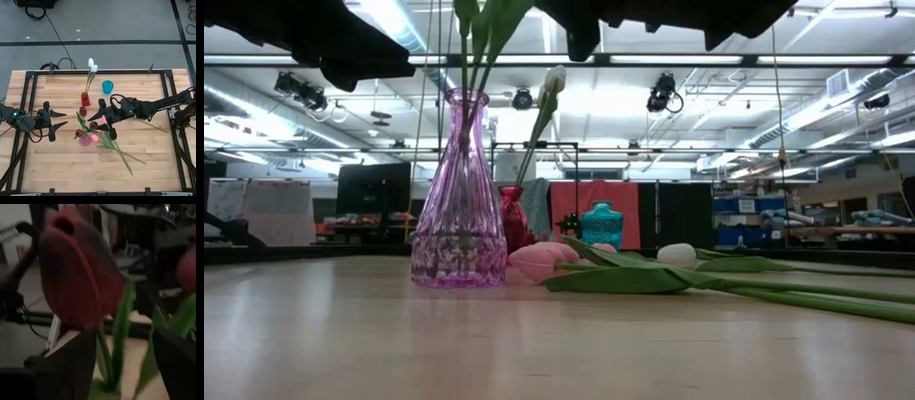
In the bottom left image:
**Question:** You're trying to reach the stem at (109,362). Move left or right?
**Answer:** Left

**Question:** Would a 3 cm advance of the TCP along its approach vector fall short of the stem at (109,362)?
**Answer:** No

